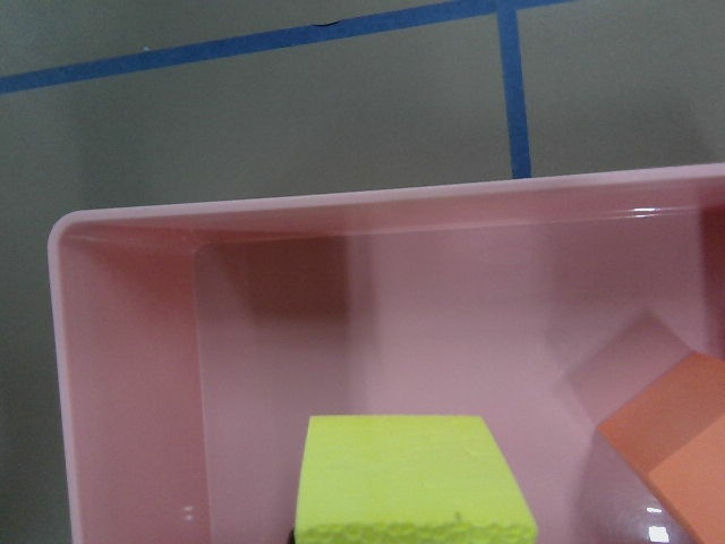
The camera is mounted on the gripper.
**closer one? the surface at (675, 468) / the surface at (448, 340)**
surface at (675, 468)

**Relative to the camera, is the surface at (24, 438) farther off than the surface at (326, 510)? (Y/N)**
Y.

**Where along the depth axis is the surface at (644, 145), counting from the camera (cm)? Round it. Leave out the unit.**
27

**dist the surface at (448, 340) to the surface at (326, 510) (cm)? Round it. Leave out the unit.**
19

